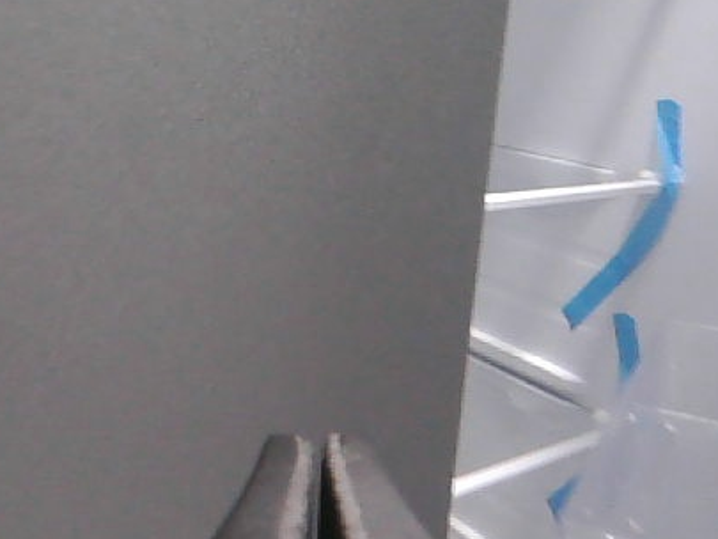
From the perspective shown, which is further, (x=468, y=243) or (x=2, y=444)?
(x=468, y=243)

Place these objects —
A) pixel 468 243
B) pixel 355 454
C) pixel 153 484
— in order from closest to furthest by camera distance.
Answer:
1. pixel 355 454
2. pixel 153 484
3. pixel 468 243

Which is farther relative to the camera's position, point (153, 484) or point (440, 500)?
point (440, 500)

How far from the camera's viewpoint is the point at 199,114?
0.280 meters

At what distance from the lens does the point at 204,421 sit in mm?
313

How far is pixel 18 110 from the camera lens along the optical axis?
24.6 cm

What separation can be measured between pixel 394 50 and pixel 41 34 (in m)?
0.125

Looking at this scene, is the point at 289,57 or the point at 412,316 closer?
the point at 289,57

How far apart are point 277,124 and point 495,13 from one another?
0.102 m

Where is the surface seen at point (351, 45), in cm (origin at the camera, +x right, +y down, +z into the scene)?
(-0.3, -7.9, 30.4)

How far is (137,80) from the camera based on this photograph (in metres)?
0.265

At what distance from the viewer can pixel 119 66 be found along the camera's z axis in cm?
26.1

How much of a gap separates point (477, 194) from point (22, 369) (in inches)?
7.45

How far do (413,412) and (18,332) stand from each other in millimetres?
173

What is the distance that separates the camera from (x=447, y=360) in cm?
37.5

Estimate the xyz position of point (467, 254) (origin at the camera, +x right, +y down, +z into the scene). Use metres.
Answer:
(0.045, -0.006, 0.365)

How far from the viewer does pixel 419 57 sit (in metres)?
0.321

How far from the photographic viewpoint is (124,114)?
265mm

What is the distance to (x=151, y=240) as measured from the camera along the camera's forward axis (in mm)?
281

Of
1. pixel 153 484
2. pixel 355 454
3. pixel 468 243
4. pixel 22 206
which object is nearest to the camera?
pixel 355 454

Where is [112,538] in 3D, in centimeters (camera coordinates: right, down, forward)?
(-8.6, 9.4, 30.3)

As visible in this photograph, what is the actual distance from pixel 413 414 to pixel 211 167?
0.482 feet

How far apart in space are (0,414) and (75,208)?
6.8 cm
